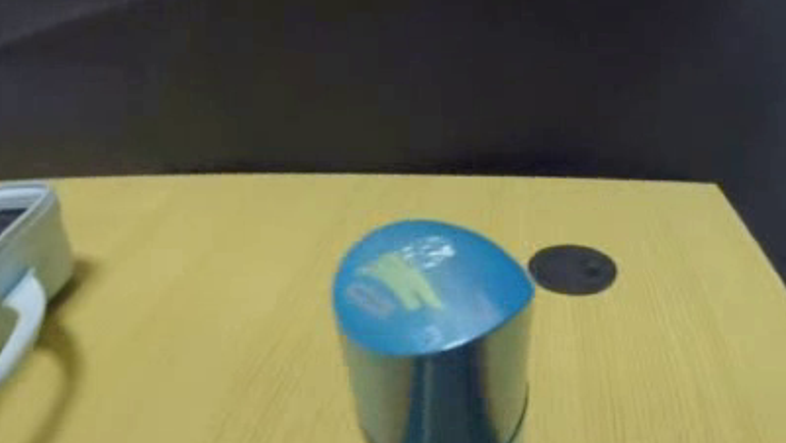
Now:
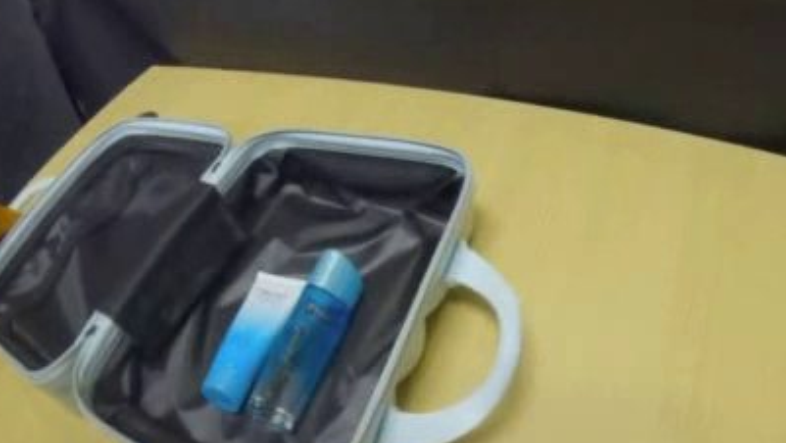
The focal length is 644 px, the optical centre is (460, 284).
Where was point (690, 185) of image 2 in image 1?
[314, 222]
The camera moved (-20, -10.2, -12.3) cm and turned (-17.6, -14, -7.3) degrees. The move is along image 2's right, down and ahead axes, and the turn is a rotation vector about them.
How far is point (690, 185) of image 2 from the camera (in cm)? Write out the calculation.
In image 1: (314, 222)
Lens distortion: too large to triangulate
Depth by eye ≈ 58.6 cm
